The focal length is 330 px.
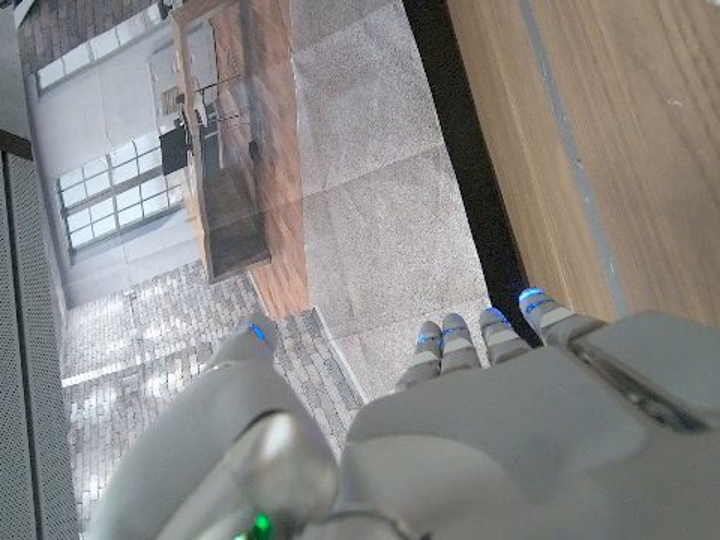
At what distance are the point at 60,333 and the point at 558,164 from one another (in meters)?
0.846

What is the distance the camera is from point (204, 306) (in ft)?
1.857

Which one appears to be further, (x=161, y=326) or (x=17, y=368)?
(x=17, y=368)

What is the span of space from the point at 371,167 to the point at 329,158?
0.072 m

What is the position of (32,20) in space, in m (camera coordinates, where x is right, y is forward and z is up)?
(-0.716, 0.766, 0.500)

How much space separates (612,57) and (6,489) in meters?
1.563

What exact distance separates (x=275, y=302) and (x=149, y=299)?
0.248 metres

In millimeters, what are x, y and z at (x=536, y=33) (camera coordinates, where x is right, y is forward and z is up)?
(138, 265, 169)

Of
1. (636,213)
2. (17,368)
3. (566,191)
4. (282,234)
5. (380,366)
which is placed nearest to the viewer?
(636,213)

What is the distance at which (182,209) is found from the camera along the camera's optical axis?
602 millimetres

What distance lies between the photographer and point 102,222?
0.647 m

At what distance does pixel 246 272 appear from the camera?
553 mm

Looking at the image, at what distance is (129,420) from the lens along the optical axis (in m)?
0.579

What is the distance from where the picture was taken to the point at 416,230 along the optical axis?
1.598ft

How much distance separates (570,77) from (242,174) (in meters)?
0.489

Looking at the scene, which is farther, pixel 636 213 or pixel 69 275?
pixel 69 275

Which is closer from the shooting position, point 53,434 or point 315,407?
point 315,407

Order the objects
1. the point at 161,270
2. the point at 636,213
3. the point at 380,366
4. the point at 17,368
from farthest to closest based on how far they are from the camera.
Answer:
the point at 17,368 > the point at 161,270 > the point at 380,366 > the point at 636,213

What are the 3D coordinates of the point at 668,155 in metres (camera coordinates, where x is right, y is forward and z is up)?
(0.148, 0.159, 0.050)

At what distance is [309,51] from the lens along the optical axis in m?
0.568

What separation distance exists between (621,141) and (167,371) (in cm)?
65.4

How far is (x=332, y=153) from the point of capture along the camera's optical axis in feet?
1.765

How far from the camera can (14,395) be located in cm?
105.4
